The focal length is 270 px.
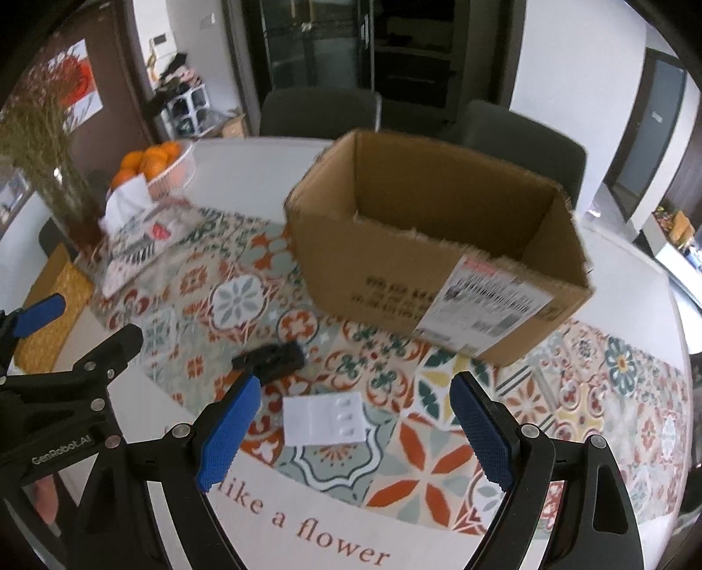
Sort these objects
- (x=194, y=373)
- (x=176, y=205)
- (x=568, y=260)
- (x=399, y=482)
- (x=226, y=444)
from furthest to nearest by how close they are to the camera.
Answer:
(x=176, y=205) > (x=194, y=373) > (x=399, y=482) > (x=568, y=260) > (x=226, y=444)

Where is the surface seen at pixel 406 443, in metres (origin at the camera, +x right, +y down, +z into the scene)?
(0.050, 0.136, 0.233)

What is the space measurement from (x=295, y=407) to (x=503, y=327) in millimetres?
200

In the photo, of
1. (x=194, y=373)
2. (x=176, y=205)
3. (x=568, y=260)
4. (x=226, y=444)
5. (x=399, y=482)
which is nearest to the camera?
(x=226, y=444)

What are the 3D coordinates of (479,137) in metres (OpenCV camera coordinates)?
(0.323, -0.425, 0.553)

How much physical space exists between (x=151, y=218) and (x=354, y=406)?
0.43 meters

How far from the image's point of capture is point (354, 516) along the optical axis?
0.19 meters

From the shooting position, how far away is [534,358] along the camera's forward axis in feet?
0.88

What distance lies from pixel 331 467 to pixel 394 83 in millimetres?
3116

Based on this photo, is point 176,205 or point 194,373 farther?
point 176,205

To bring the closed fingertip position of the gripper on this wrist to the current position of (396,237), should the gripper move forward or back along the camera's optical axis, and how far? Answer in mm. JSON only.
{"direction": "forward", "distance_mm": 38}

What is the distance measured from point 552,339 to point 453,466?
20.4cm

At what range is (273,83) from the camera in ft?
4.13

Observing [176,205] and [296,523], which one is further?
[176,205]

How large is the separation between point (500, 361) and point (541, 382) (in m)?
0.07

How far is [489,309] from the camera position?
19.0cm

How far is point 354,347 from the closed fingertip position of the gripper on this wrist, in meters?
0.16

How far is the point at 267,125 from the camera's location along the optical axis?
63.3 cm

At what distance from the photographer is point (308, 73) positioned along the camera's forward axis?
1167 mm

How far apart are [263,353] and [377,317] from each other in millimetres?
119

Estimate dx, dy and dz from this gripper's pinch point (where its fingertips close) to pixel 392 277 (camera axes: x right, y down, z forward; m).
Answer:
(0.027, -0.055, 0.076)

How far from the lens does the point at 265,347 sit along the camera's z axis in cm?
25.0

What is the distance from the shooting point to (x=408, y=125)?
2254mm

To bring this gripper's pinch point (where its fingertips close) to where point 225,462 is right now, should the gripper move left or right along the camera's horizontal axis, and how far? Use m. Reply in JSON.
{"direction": "left", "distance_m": 0.045}

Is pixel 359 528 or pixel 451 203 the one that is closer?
pixel 359 528

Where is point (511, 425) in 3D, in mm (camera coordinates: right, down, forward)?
(51, 40, 71)

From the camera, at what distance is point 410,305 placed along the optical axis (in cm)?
22.8
